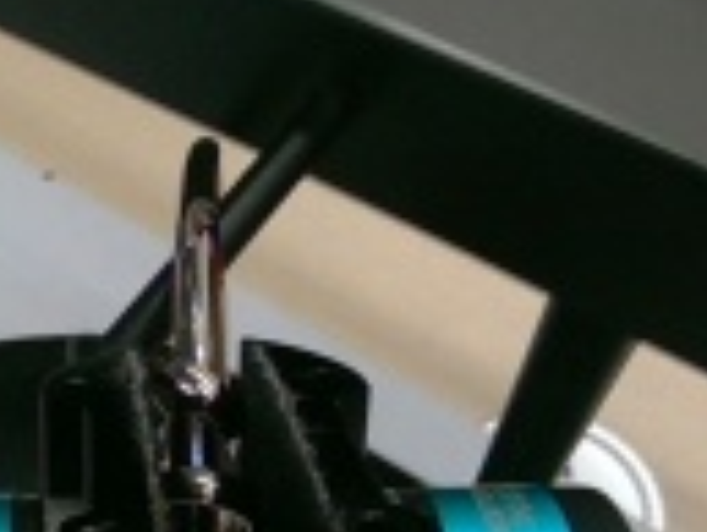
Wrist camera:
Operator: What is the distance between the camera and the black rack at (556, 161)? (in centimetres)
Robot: about 12.2 centimetres
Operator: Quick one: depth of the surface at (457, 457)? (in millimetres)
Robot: about 314 millimetres
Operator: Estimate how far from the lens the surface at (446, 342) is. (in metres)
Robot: about 0.333 metres
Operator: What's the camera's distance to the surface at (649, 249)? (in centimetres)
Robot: about 12.3 centimetres
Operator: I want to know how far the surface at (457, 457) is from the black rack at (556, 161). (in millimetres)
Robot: about 201 millimetres
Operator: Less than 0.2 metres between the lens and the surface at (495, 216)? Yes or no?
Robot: yes
